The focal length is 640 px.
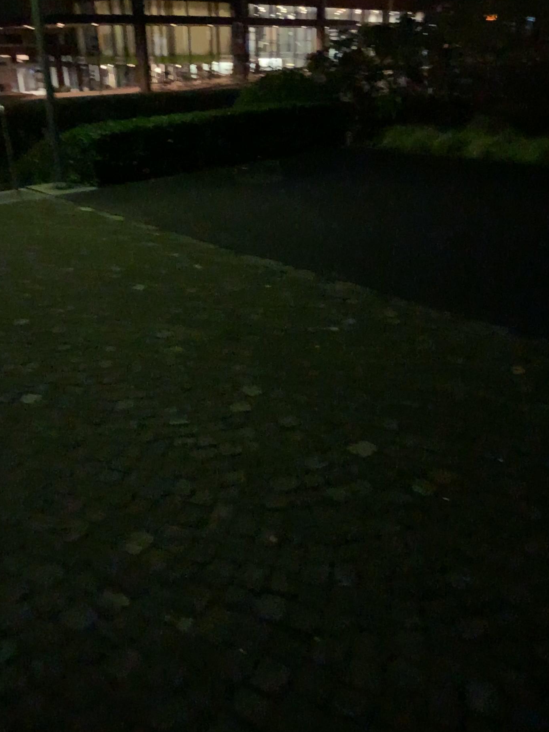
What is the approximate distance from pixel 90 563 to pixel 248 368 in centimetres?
139

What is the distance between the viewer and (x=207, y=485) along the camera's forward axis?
2.29 metres

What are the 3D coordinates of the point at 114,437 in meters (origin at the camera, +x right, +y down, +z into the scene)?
(-0.65, 0.29, 2.59)

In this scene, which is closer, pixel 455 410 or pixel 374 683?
pixel 374 683

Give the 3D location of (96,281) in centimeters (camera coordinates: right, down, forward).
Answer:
(-124, -59, 445)

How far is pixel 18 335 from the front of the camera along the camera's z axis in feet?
11.8

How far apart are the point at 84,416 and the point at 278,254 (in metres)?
2.56

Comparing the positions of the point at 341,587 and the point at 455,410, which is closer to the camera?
the point at 341,587

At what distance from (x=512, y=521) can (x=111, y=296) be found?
2934 millimetres

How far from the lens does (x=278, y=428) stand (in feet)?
8.60

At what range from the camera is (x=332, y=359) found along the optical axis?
10.5 feet

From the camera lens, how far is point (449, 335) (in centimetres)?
345

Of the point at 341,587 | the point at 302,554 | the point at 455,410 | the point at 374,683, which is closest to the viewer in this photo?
the point at 374,683

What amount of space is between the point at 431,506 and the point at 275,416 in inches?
31.7

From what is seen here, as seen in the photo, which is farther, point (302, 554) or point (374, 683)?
point (302, 554)

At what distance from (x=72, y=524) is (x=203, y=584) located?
1.75ft

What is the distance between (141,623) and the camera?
175cm

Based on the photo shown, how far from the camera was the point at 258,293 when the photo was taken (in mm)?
4132

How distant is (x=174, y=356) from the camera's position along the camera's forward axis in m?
3.27

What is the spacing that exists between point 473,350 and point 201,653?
7.14 ft

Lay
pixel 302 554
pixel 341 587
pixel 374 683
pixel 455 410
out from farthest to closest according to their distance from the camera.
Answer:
1. pixel 455 410
2. pixel 302 554
3. pixel 341 587
4. pixel 374 683

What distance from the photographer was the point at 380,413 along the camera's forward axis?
272 cm

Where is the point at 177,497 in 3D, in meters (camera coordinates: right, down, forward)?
(-0.34, 0.46, 2.24)
